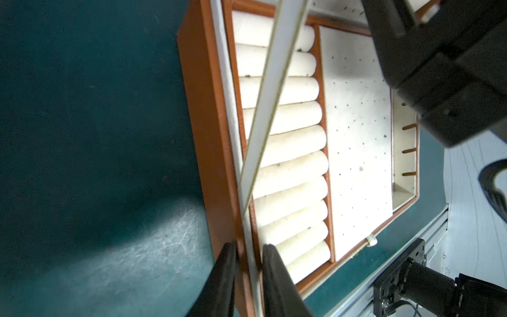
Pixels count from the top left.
**Question:** What is the remaining forward travel for the fingers to reach the box at pixel (193, 110) in inches? Roughly is fine. Format: JSON
**Answer:** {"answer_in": 2}

**Question:** Q: Based on the wrist camera image, which vertical direction must the end effector shift to point directly at the box at pixel (193, 110)? Format: JSON
**Answer:** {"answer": "up"}

**Question:** does the gripper need to shift left to line up with the box at pixel (193, 110)
Format: JSON
**Answer:** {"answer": true}

